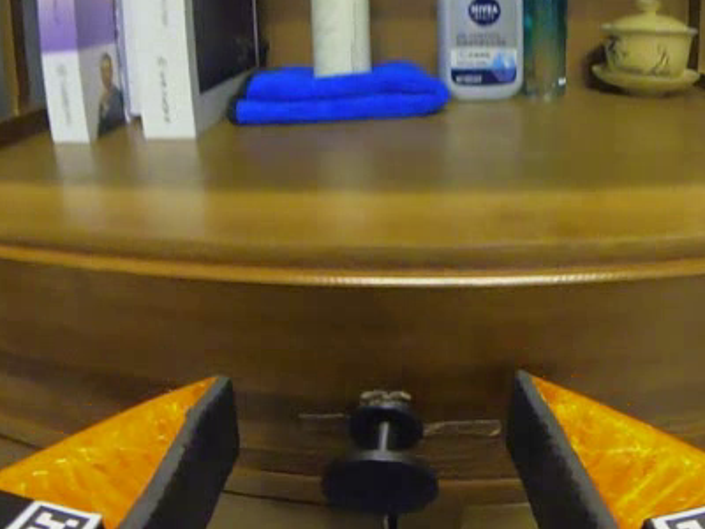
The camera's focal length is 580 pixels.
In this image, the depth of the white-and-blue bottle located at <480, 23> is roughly 354 mm.
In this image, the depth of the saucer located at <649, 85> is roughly 368 mm.
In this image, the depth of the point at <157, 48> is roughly 296 mm.
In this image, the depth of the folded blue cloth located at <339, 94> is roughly 339 mm.
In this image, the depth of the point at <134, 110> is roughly 366 mm.
